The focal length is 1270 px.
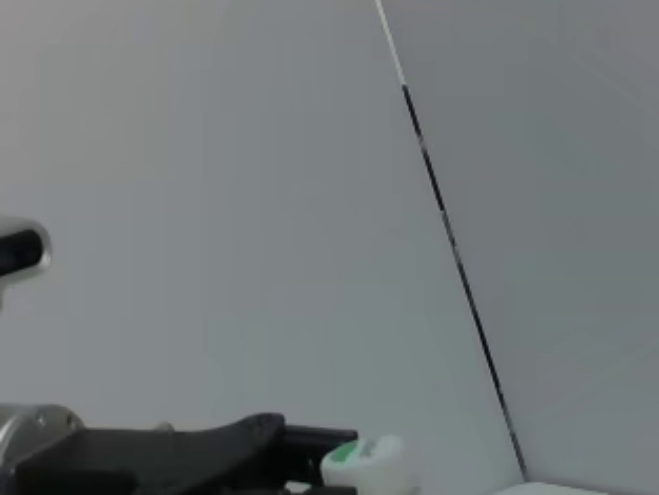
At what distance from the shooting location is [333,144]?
979mm

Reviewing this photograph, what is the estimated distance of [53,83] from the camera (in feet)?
2.980

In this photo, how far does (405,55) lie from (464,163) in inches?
3.91

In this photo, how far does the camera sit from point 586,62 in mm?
786

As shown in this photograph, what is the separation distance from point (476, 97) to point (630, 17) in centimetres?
19.2

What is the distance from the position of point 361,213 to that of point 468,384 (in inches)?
6.38

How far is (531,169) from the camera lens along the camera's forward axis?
34.50 inches

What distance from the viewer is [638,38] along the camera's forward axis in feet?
2.407

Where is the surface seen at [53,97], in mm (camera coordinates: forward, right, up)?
(908, -191, 104)

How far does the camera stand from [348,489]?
0.447 m

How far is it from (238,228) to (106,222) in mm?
96

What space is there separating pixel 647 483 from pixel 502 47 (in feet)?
1.036

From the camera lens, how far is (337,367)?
971 mm

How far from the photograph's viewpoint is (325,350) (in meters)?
0.968

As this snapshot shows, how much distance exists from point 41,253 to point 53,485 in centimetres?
10.5

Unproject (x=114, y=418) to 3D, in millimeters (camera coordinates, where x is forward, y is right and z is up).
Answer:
(911, -151, -121)

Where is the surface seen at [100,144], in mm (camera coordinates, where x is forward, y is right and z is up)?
(917, -161, 73)

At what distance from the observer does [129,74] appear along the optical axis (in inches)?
36.50
